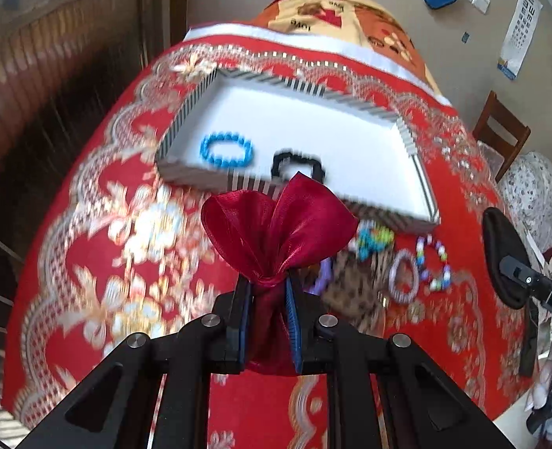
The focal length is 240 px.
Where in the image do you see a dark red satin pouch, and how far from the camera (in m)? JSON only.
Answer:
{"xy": [277, 227], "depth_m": 0.122}

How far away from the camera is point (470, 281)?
0.855 ft

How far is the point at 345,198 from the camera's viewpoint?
0.752ft

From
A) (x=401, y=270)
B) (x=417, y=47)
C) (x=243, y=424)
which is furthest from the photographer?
(x=417, y=47)

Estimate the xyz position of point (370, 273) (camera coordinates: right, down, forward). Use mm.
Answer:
(92, 48, 221)

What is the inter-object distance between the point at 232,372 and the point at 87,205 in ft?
0.82

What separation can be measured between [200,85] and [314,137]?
0.18m

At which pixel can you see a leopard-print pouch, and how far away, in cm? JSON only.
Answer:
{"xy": [349, 291], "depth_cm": 18.8}

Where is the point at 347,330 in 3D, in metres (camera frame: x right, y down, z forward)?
(0.025, 0.036, 0.075)

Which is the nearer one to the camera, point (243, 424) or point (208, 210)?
point (208, 210)

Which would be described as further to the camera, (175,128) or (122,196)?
(175,128)

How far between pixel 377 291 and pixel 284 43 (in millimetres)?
498

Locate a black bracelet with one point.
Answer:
(300, 159)

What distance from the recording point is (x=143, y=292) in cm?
18.4

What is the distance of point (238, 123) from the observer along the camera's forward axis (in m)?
0.31

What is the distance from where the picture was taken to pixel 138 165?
0.25m

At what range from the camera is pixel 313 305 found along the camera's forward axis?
92mm

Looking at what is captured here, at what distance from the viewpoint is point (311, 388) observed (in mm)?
172

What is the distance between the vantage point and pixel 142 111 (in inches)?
11.63

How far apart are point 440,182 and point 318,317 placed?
1.317 feet

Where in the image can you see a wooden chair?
[501,130]

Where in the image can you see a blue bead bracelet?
(226, 151)
